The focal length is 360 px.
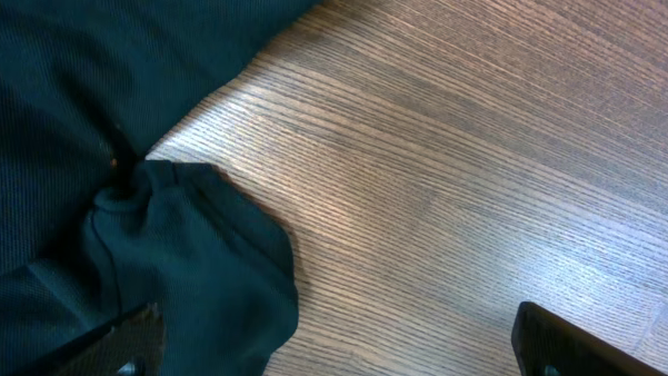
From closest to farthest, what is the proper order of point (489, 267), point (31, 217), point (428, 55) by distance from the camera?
1. point (31, 217)
2. point (428, 55)
3. point (489, 267)

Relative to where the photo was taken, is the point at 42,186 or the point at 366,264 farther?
the point at 366,264

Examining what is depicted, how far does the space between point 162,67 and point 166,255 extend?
0.243ft

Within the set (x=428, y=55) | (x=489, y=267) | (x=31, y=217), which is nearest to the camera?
(x=31, y=217)

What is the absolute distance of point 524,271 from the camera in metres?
0.191

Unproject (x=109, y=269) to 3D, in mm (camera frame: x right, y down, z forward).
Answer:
(-89, 33, 144)

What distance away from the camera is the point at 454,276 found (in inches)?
7.35

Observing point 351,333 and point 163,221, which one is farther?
point 351,333

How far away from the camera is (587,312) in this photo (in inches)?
7.89

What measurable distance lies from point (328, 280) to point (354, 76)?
3.89 inches

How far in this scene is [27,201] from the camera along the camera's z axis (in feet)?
0.419

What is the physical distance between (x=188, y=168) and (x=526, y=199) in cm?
16.5

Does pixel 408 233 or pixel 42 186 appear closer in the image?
pixel 42 186

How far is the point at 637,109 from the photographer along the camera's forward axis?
0.184m

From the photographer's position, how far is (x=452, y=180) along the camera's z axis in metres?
0.178

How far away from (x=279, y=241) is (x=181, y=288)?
0.149ft

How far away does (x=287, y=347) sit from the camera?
18.2 cm

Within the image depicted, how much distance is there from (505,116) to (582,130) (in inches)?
1.77

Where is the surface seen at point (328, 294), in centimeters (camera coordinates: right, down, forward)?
(-0.3, 5.3, 18.0)

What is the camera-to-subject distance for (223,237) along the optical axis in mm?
147

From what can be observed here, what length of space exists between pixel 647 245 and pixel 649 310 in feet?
0.137

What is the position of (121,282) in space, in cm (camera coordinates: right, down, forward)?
(-8.5, 3.8, 14.5)

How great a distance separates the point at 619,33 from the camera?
17.7 cm
